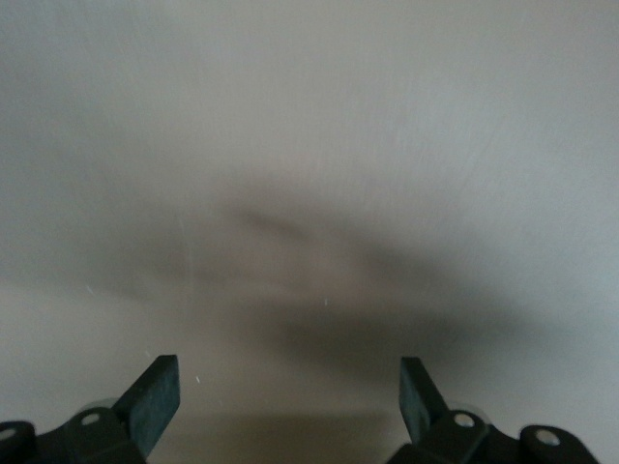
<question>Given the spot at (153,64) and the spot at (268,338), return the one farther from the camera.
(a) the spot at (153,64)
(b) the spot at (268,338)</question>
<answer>b</answer>
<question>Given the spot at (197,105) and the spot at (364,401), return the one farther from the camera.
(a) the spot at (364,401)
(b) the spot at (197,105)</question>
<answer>a</answer>
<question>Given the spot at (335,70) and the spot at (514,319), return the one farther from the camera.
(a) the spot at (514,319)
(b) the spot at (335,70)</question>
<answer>a</answer>
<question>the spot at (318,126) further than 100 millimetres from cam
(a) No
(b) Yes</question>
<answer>b</answer>
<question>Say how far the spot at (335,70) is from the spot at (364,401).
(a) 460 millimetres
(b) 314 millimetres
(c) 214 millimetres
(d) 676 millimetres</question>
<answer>c</answer>
